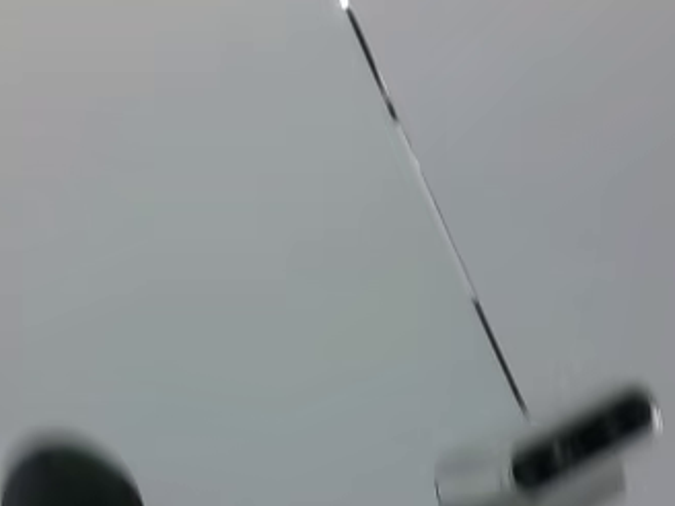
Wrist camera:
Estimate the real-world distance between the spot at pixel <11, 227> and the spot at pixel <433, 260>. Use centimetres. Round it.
Estimated: 30 centimetres.
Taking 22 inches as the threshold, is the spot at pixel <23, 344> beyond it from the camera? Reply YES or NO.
YES.
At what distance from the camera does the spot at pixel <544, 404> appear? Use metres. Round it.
0.84 metres from the camera.
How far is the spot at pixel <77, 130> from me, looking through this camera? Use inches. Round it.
It's about 35 inches away.
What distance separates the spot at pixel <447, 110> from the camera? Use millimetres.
870 millimetres.
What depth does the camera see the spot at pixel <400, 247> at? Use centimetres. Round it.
Roughly 86 centimetres.
